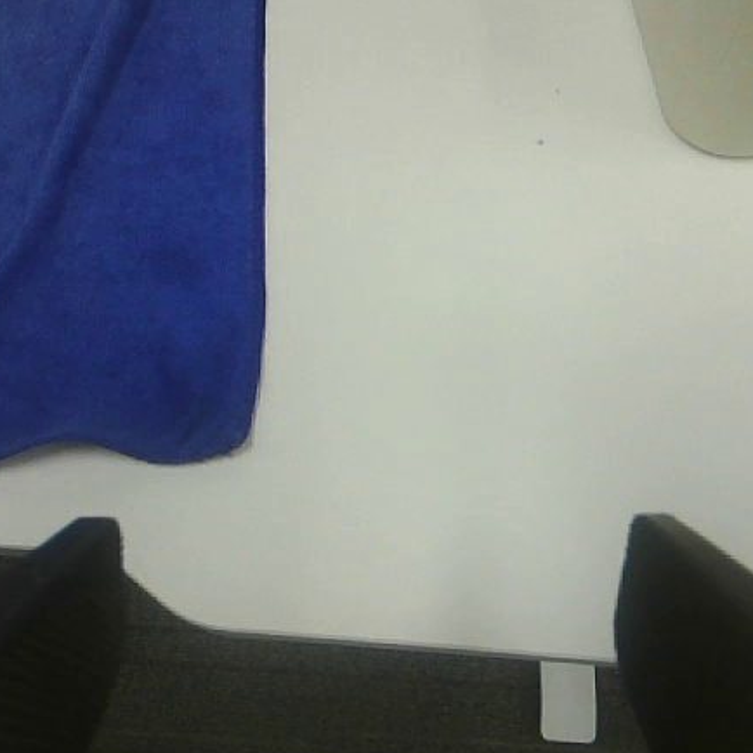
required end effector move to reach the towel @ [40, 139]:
0.153 metres to the left / 0.018 metres up / 0.335 metres forward
